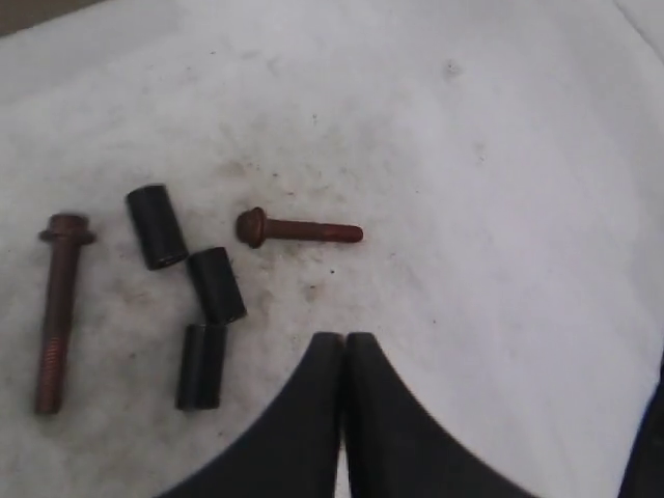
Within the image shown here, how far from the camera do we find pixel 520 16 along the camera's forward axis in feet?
1.520

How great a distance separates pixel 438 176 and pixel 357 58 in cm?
9.4

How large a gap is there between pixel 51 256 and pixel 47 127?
58 millimetres

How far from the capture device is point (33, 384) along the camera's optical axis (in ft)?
0.625

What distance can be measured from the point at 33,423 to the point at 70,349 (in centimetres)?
2.8

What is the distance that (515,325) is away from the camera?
0.333 meters

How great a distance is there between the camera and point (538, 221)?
38.1cm

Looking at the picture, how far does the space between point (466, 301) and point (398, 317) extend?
2.17 inches

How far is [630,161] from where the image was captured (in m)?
0.474

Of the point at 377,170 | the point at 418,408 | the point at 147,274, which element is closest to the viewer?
the point at 418,408

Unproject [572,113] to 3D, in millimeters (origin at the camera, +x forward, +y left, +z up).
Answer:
(454, -210, 100)

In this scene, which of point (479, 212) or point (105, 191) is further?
point (479, 212)

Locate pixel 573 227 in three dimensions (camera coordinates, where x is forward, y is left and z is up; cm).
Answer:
(40.0, -18.6, -0.1)

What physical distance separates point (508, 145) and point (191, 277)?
10.55 inches

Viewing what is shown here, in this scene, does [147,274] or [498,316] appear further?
[498,316]

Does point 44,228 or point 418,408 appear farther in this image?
point 44,228

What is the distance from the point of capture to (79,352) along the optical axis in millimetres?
202

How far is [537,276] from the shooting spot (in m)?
0.360

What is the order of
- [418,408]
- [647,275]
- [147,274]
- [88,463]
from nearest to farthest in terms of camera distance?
[418,408], [88,463], [147,274], [647,275]

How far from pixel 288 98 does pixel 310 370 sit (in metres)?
0.227

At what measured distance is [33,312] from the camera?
0.649 feet

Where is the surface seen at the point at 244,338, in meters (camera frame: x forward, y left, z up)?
(0.237, 0.041, -0.052)

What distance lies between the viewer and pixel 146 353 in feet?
0.702
